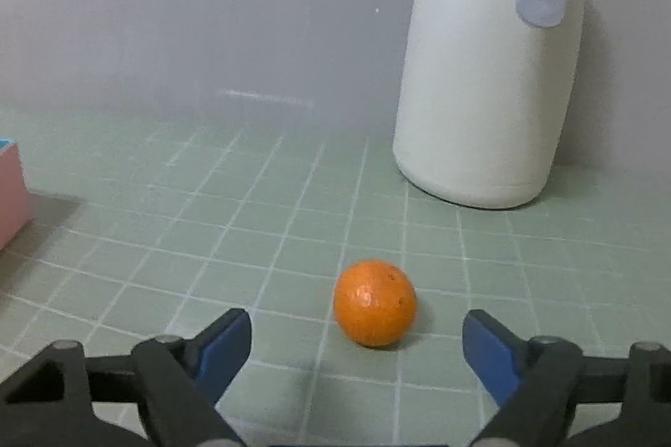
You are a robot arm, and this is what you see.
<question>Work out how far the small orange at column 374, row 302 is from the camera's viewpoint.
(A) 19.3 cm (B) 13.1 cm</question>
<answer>A</answer>
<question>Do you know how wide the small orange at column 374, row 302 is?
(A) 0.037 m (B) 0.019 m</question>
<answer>A</answer>
